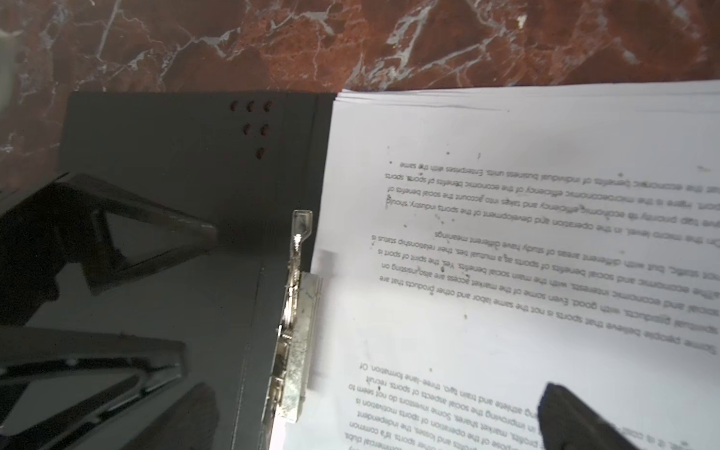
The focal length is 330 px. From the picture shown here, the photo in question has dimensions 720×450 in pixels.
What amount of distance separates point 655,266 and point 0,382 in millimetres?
230

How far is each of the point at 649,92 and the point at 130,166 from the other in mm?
333

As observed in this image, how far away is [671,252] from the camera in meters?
0.129

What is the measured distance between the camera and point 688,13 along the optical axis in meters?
0.135

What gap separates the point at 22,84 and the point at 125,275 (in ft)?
0.969

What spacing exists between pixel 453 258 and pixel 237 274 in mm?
137

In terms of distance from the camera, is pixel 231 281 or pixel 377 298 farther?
pixel 231 281

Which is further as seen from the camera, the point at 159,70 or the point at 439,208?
the point at 159,70

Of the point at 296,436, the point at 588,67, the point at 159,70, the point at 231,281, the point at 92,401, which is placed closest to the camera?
the point at 92,401

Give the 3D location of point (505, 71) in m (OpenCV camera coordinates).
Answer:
(0.075, -0.074, 0.163)

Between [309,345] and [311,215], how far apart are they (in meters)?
0.066

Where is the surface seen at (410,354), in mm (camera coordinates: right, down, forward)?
(26, 61, 168)

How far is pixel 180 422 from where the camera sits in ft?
0.269

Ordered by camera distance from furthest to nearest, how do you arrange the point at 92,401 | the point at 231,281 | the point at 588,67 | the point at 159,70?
the point at 159,70 > the point at 231,281 > the point at 588,67 > the point at 92,401

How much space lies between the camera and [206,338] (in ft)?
0.729

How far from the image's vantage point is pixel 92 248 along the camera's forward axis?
189 mm

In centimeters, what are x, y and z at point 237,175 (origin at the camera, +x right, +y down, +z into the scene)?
(-8.1, -3.2, 22.3)

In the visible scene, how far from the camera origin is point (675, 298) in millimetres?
128

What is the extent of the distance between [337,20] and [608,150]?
16.8 centimetres

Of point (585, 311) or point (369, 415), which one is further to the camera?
point (369, 415)

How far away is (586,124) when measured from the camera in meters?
0.145

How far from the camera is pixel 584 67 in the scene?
14.9 cm

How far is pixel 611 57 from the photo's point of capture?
0.477ft
